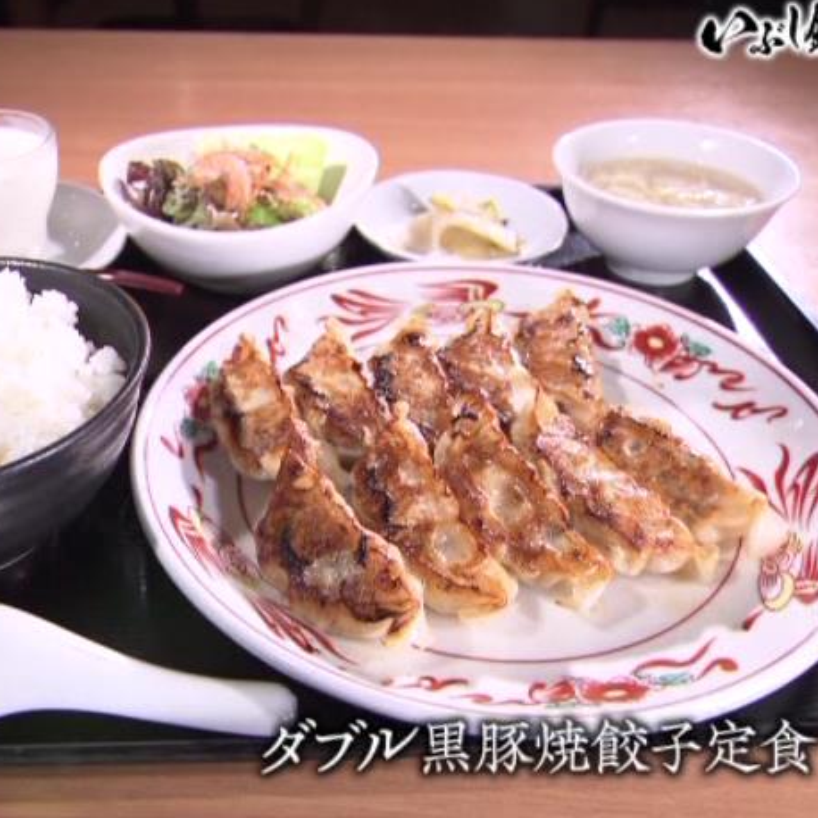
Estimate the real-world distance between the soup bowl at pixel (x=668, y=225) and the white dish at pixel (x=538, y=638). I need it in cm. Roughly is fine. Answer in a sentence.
I'd say 22 centimetres.
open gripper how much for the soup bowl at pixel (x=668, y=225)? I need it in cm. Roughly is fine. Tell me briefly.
Approximately 11 centimetres.
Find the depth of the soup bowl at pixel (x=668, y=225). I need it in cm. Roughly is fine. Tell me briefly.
Estimated at 48 centimetres.
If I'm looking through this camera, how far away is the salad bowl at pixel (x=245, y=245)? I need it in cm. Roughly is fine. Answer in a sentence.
I'd say 47 centimetres.
